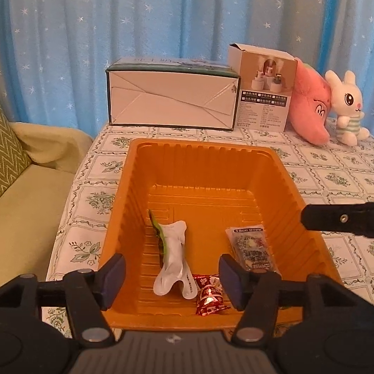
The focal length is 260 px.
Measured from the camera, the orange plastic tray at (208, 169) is 387mm away.
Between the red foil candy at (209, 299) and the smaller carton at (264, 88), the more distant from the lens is the smaller carton.
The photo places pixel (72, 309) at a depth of 68mm.
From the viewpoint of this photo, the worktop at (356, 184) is 443mm away.
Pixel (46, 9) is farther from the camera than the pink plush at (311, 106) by 194mm.
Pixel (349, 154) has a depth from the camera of 550mm.
